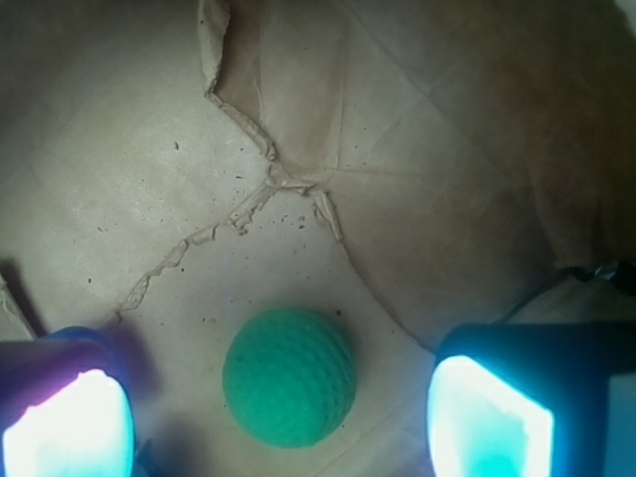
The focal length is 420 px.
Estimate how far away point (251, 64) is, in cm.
14.2
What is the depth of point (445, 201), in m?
0.140
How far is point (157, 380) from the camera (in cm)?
15.0
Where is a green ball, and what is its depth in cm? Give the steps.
Position in the image: (291, 377)
Edge pixels: (223, 377), (356, 377)
Span in pixels = 356 − 223 = 133 px
True span ≈ 3.9 cm
Depth = focal length × true span ÷ span in pixels = 420 × 3.9 ÷ 133 = 12.3 cm
